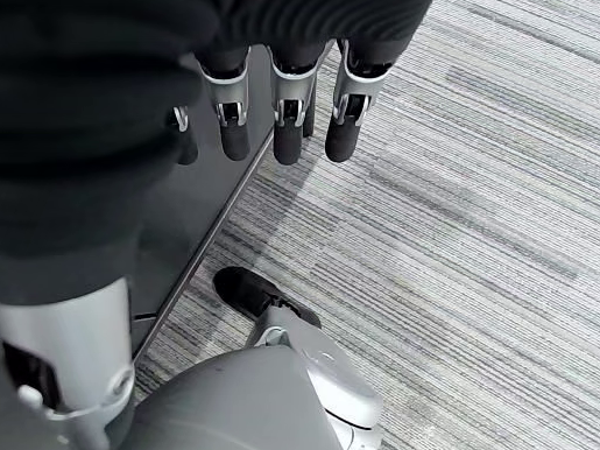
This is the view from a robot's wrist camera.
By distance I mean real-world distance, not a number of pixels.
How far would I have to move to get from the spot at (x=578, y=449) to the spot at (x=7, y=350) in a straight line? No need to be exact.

70 cm

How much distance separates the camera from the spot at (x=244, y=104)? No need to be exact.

17 cm

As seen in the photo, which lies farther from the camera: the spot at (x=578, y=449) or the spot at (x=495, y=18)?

the spot at (x=495, y=18)

